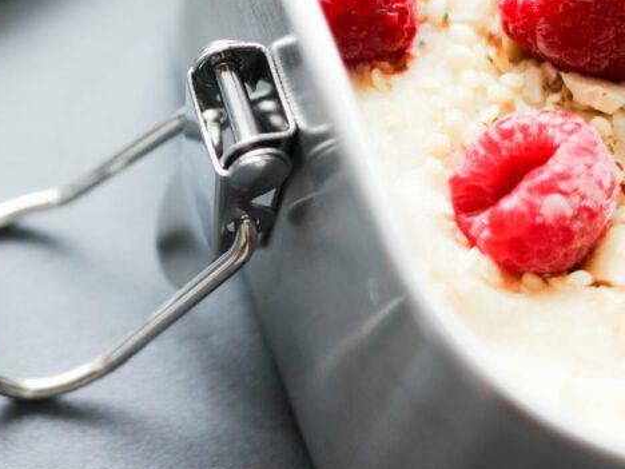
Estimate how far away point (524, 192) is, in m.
0.273
